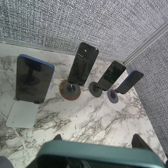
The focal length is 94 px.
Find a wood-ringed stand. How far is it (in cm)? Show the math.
Position in the image: (70, 98)
Edges: (59, 86), (79, 95)
Span in the image = √((79 − 59)² + (95 − 86)²) = 22 px
Real span ≈ 9.2 cm
Distance from the camera = focal length × real span ÷ span in the image = 94 × 9.2 ÷ 22 = 39.3 cm
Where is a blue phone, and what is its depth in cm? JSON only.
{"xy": [33, 78], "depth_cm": 22.9}
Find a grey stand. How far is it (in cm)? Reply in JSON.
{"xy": [113, 97], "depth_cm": 55.0}
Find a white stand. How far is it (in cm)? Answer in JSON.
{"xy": [21, 115], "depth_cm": 28.3}
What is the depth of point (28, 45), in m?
0.414
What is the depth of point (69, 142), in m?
0.052
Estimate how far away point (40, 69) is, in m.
0.215
